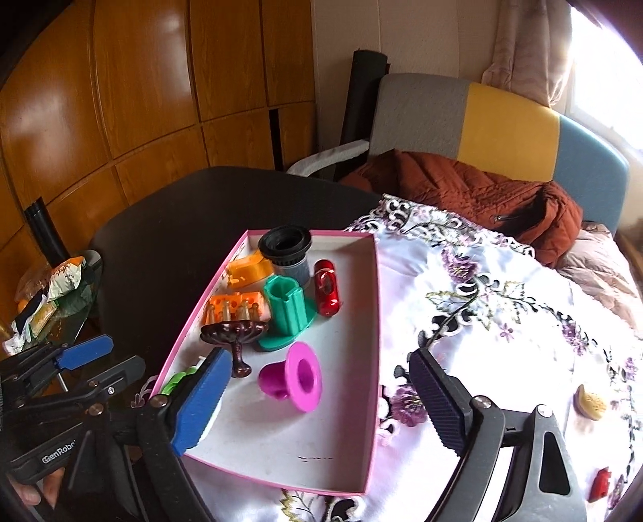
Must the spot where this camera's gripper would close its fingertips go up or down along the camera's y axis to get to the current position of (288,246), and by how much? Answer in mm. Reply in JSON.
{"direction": "up", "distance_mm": 73}

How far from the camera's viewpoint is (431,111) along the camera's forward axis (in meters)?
0.70

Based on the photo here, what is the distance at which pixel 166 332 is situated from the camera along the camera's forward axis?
0.26m

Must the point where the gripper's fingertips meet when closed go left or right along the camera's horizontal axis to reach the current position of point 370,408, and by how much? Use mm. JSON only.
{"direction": "right", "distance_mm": 40}

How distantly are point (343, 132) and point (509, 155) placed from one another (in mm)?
765

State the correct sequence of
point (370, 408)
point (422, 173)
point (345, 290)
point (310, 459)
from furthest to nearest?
1. point (422, 173)
2. point (345, 290)
3. point (370, 408)
4. point (310, 459)

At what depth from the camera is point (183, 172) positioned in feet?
2.65

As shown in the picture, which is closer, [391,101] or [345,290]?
[345,290]

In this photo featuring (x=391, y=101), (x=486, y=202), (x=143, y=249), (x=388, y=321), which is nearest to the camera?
(x=388, y=321)

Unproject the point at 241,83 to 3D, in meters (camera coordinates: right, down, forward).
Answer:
(-0.344, -0.872, 0.788)

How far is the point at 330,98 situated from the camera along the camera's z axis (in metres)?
1.14

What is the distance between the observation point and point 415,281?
0.29 meters

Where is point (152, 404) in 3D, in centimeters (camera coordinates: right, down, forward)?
(-5.8, 4.3, 6.4)

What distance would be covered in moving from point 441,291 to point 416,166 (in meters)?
0.55

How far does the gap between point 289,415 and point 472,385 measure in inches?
6.85

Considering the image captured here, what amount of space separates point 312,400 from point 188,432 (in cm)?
12.9

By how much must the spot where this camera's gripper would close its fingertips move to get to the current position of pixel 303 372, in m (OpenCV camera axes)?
(-0.014, 0.035, 0.056)

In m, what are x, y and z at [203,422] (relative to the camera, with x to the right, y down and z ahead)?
(-0.045, 0.055, 0.077)

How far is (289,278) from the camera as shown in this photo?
0.22m

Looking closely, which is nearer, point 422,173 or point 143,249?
point 143,249

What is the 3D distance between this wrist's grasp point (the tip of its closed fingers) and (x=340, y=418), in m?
0.09

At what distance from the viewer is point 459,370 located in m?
0.20

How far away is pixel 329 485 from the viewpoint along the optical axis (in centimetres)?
13.8

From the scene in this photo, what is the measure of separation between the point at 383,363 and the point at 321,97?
1504 mm

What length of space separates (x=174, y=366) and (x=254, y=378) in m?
0.08

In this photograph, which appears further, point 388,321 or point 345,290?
point 345,290

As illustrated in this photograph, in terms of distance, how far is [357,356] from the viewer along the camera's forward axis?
0.22 metres
